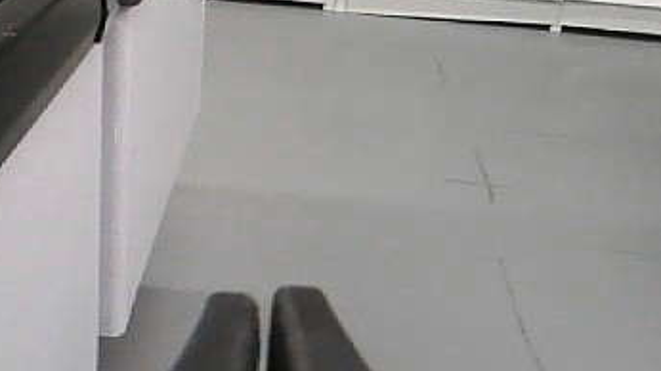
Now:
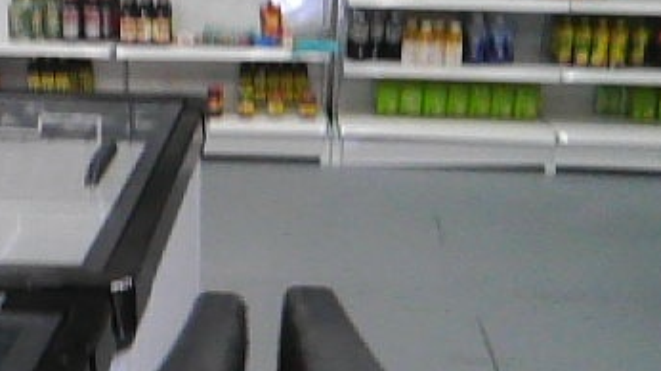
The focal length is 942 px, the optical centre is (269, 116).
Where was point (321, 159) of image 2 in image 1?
[326, 6]
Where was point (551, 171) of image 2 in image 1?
[556, 29]
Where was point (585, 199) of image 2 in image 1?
[588, 55]
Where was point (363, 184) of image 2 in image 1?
[366, 26]
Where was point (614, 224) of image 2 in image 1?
[616, 78]
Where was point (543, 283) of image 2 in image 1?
[541, 120]
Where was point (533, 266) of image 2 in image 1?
[532, 106]
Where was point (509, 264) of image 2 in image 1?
[508, 103]
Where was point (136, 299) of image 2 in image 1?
out of view
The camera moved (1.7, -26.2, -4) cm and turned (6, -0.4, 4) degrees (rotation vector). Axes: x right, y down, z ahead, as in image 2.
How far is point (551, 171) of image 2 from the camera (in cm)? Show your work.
Same point in image 1: (556, 29)
Lens distortion: small
Corrected for the turn = (556, 29) rotated by (-6, 0.4, -4) degrees = (558, 108)
Parallax in y = 108 - 171 = -63 px
Pixels from centre = 108 - 116 = -8 px
Depth = (focal length × move down - pixels from centre × move ahead) / parallax = (942 × (-26.2) - (-8) × (-4)) / (-63) = (-24680.4 - 32) / (-63) = -24712.4 / (-63) = 392.3 cm
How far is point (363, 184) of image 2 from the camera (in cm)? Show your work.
Same point in image 1: (366, 26)
Lens distortion: small
Corrected for the turn = (366, 26) rotated by (-6, 0.4, -4) degrees = (369, 118)
Parallax in y = 118 - 184 = -66 px
Pixels from centre = 118 - 116 = 2 px
Depth = (focal length × move down - pixels from centre × move ahead) / parallax = (942 × (-26.2) - 2 × (-4)) / (-66) = (-24680.4 - (-8)) / (-66) = -24672.4 / (-66) = 373.8 cm
